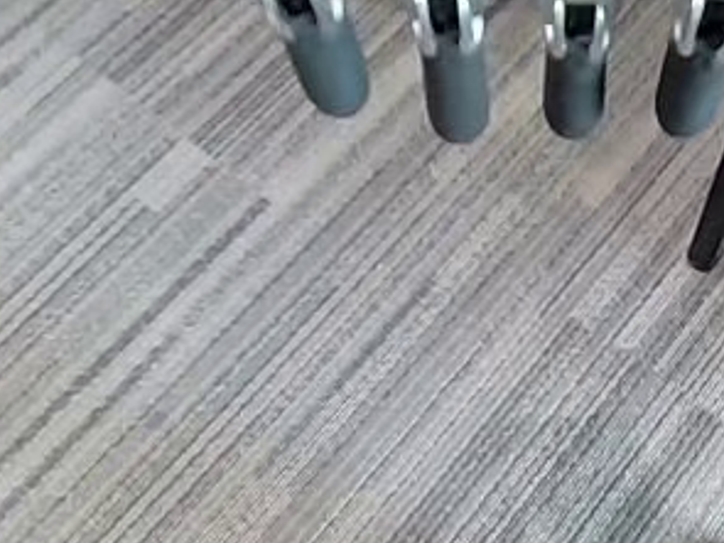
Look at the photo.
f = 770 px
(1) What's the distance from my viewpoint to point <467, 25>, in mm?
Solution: 163
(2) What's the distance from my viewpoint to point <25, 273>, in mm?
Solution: 748
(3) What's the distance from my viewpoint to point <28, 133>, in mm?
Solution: 819
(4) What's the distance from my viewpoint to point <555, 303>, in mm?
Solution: 644
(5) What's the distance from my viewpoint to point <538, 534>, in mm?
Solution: 561
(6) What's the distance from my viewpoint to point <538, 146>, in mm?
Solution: 718
